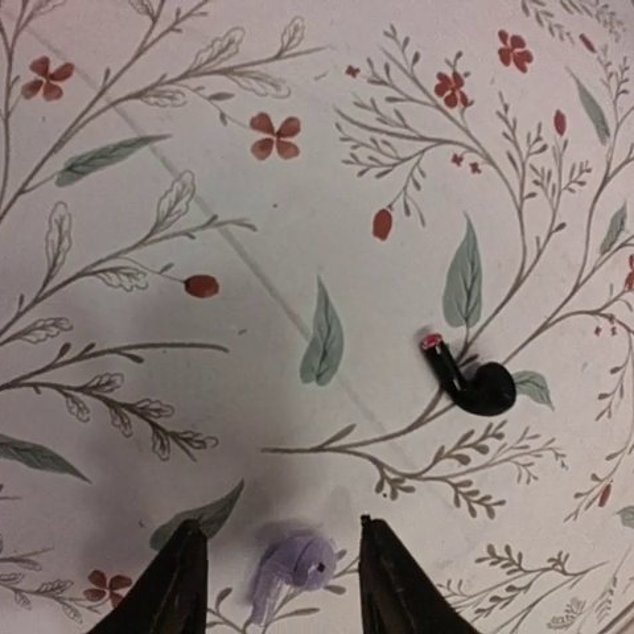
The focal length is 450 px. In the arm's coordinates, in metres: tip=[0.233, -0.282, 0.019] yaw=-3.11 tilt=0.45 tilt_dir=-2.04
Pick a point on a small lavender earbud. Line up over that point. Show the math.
Small lavender earbud: pixel (295, 568)
Going straight down, the gripper lands at: (267, 501)
Gap right in the picture ≈ 0.007 m
Gap up in the picture ≈ -0.023 m
Picture right, in the arm's axes = (cos(yaw), sin(yaw)) = (cos(-3.11), sin(-3.11)) = (-1.000, -0.032)
Picture up, in the arm's axes = (-sin(yaw), cos(yaw)) = (0.032, -1.000)
Move = gap right * picture right + gap up * picture up = 0.007 * (-1.000, -0.032) + (-0.023) * (0.032, -1.000) = (-0.008, 0.023) m
Target = tip + move = (0.233, -0.282) + (-0.008, 0.023) = (0.225, -0.259) m
Distance to move = sqrt((-0.008)^2 + 0.023^2) = 0.024 m
Lined up to begin with (within 0.02 m)? 0.024 >= 0.02, so no
